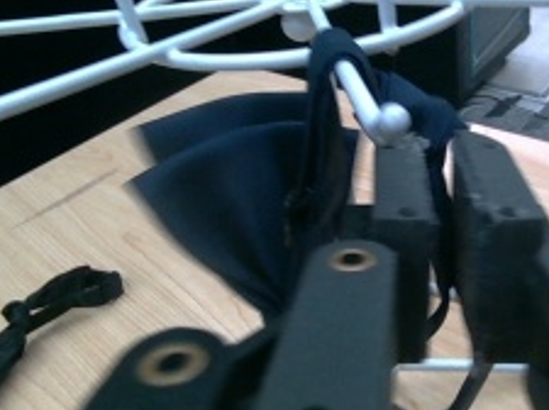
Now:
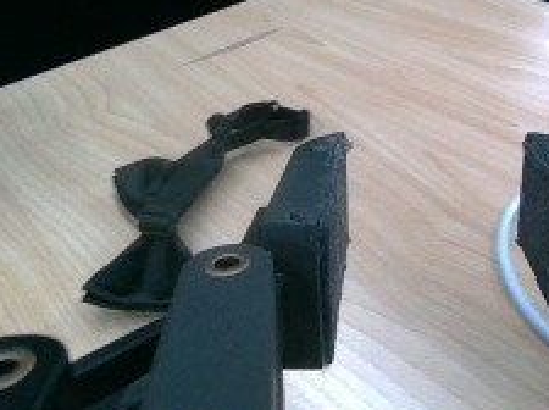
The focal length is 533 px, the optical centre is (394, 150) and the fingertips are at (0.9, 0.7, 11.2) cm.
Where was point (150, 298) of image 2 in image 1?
out of view
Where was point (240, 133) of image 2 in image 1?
[45, 310]
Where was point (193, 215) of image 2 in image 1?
out of view
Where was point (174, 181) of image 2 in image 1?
out of view
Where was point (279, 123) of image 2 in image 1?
[89, 290]
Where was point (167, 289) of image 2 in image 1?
out of view
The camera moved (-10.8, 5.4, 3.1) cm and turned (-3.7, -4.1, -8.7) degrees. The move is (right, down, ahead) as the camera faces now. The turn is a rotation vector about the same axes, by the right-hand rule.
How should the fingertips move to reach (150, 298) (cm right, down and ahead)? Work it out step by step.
Same point in image 1: out of view, so can't triangulate
Depth by eye ~ 21.7 cm
Right of the camera = (x - centre x) * depth / focal length = (150 - 394) * 21.7 / 533 = -9.9 cm
Down from the camera = (y - centre y) * depth / focal length = (298 - 150) * 21.7 / 533 = 6.0 cm
From the fingertips = (right, down, depth) - fingertips = (-9.9, 6.0, 21.7) - (0.9, 0.7, 11.2) = (-10.8, 5.3, 10.5) cm
If I closed now, would that point be between the fingertips? no
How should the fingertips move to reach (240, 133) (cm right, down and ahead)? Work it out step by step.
Same point in image 1: (45, 310)
Lens distortion: small
Without the rotation = (45, 310) rotated by (3.7, 4.1, 8.7) degrees = (85, 219)
Parallax in x = 85 - 240 = -155 px
Pixels from centre = 85 - 394 = -309 px
Depth = (focal length * move right - pixels from centre * move ahead) / parallax = (533 * (-10.8) - (-309) * 3.1) / (-155) = (-5756.4 - (-957.9)) / (-155) = -4798.5 / (-155) = 31.0 cm
Right of the camera = (x - centre x) * depth / focal length = (240 - 394) * 31.0 / 533 = -9.0 cm
Down from the camera = (y - centre y) * depth / focal length = (133 - 150) * 31.0 / 533 = -1.0 cm
From the fingertips = (right, down, depth) - fingertips = (-9.0, -1.0, 31.0) - (0.9, 0.7, 11.2) = (-9.9, -1.7, 19.8) cm
If I closed now, would that point be between the fingertips? no
